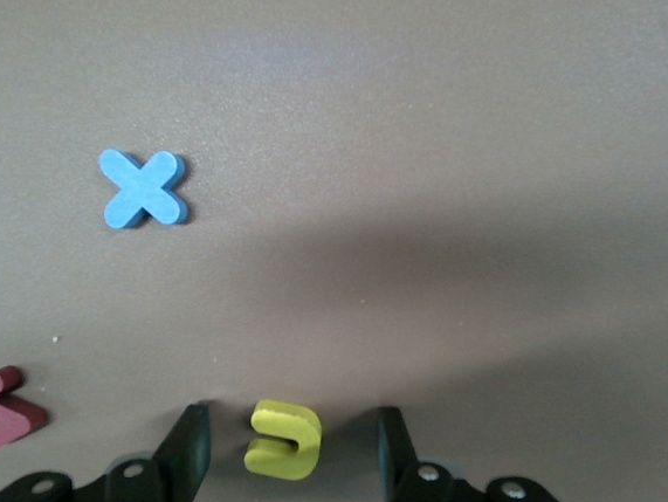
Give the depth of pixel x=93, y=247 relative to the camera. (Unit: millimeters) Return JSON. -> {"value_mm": 148}
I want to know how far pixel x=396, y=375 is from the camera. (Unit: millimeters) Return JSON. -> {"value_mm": 149}
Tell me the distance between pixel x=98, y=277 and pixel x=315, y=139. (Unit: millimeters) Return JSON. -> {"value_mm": 85}
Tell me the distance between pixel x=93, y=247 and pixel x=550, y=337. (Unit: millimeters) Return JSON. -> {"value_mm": 153}
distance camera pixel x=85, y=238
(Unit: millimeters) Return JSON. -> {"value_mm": 148}
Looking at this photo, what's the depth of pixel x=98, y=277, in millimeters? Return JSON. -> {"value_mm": 149}
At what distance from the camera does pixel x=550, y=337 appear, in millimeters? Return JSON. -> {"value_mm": 146}
